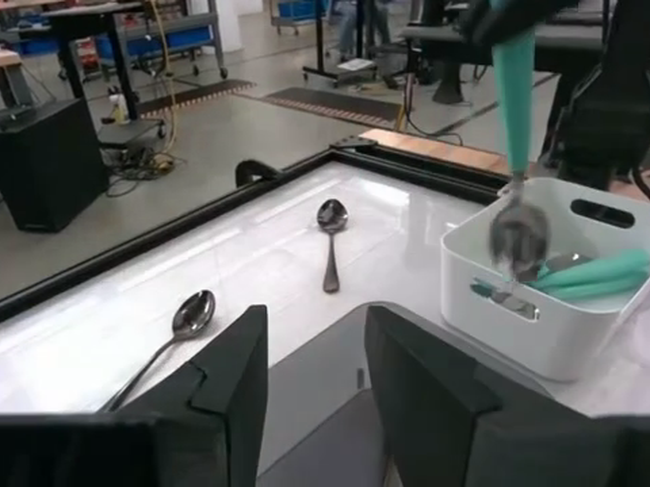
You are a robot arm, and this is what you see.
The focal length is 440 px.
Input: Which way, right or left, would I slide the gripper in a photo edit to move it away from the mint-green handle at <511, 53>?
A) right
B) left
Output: B) left
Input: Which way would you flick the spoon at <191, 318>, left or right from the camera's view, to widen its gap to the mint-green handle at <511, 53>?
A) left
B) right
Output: A) left
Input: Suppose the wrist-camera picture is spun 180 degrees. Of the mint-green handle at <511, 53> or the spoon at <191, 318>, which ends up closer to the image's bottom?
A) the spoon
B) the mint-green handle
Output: B) the mint-green handle
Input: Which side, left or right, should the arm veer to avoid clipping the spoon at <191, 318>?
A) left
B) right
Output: B) right
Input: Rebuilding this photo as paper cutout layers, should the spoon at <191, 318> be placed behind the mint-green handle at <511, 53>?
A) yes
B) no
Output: A) yes
